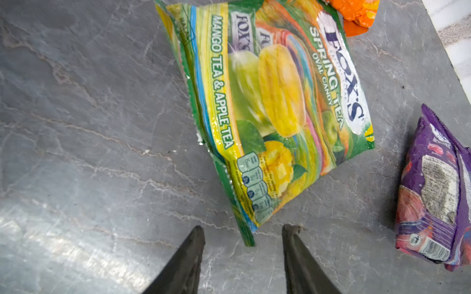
Should the TCP slide left or right to align with the shiny green packet at (275, 107)?
right
Looking at the image, how far left or right of the fingertips is the purple packet at (433, 198) (cm)? A rough figure will do. Number only. Count right as positive.
+20
Forward gap along the gripper's pointing direction between gripper tips and the purple packet at (433, 198) (cm)? A rough figure will do. Number only.
7
